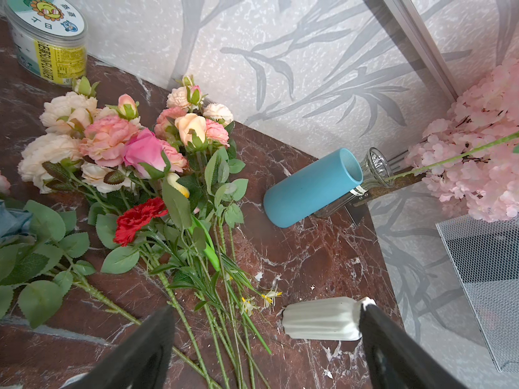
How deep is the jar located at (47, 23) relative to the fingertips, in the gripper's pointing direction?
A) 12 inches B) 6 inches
A)
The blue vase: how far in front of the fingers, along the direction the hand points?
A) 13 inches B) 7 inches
A)
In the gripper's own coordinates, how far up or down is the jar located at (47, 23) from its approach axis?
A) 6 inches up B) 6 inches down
A)
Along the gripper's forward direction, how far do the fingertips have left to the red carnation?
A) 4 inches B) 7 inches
B)
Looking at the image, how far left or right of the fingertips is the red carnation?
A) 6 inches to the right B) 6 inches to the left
B)
